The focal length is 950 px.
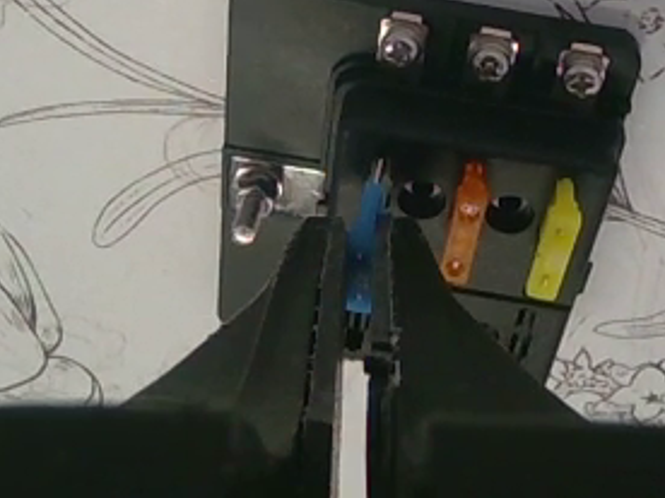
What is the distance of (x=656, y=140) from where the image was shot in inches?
6.67

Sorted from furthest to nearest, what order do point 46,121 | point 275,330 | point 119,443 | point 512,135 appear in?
point 46,121
point 512,135
point 275,330
point 119,443

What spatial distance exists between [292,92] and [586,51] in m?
0.052

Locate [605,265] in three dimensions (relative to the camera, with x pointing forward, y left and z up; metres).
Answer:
(0.191, -0.055, -0.003)

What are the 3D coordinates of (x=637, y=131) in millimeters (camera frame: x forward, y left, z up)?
(169, -55, 21)

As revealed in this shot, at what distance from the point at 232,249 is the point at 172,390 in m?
0.114

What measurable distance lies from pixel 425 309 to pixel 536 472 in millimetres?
70

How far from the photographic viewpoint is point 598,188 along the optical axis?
0.157 meters

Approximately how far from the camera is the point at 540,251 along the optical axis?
16.5cm

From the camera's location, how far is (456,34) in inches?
6.13

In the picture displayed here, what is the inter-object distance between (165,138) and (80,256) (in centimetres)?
4.1

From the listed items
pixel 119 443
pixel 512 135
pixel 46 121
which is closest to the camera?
pixel 119 443

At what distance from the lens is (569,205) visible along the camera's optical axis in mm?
158

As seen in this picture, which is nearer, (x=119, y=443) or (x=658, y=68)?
(x=119, y=443)

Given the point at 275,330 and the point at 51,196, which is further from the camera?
the point at 51,196

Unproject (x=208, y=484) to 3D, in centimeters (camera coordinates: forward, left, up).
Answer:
(3.9, 0.5, -0.9)

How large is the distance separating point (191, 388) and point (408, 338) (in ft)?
0.077

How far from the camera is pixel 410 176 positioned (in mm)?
160

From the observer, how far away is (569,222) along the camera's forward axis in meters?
0.160

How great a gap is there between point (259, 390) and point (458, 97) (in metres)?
0.088

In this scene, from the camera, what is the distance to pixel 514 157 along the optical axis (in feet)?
0.505

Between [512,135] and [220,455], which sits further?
[512,135]

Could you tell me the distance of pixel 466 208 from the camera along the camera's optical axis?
0.158 metres
